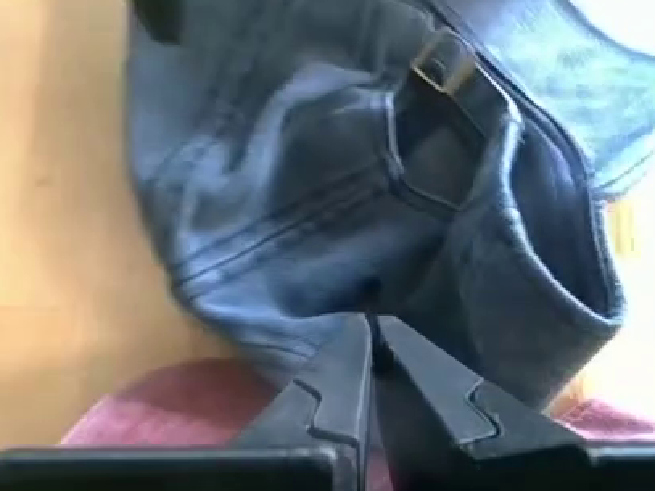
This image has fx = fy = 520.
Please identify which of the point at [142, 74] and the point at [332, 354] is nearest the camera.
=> The point at [332, 354]
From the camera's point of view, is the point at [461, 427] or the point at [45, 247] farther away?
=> The point at [45, 247]
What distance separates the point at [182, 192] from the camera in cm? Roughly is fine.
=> 17 cm
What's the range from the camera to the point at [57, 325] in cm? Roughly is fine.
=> 18 cm
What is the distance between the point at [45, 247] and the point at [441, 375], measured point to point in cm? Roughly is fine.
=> 16 cm
